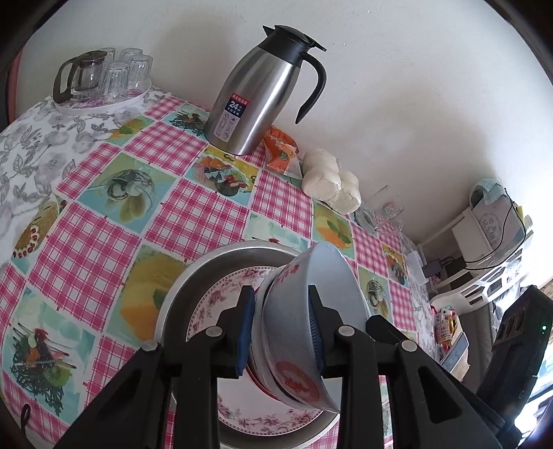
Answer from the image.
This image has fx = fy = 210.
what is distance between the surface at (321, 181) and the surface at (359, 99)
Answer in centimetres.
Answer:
About 25.7 cm, straight-line.
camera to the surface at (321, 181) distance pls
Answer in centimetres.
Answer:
41.1 cm from the camera.
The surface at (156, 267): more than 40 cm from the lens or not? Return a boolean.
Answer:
False
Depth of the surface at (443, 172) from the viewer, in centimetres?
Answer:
It's roughly 51.0 cm from the lens.
